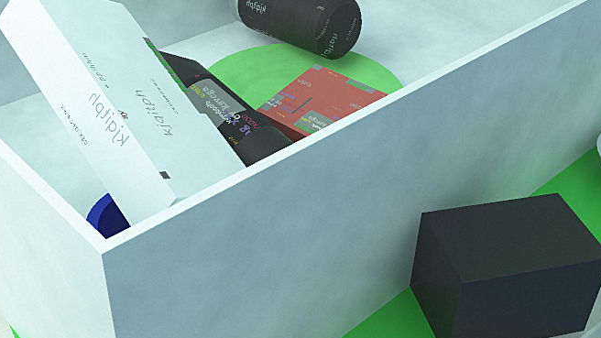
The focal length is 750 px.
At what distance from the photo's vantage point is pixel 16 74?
67.9cm

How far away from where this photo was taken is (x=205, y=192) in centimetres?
32.9

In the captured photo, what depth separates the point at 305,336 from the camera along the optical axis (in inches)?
17.69

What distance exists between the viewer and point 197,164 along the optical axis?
446mm

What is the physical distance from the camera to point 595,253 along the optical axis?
45.5 cm

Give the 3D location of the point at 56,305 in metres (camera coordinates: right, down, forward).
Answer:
(-0.123, 0.069, 0.379)

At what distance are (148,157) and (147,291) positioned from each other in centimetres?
10.8

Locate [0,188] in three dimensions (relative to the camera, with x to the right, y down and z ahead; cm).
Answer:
(-14.7, 0.9, 36.9)

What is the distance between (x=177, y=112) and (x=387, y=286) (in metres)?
0.180

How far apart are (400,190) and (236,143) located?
148mm

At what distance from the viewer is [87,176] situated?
60.5 centimetres

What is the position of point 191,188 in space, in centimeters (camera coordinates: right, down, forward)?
(-6.2, 1.1, 42.2)

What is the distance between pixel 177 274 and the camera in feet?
1.103

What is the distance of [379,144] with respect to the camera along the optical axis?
1.332ft

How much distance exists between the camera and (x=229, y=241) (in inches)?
13.85

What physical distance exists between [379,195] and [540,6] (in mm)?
446
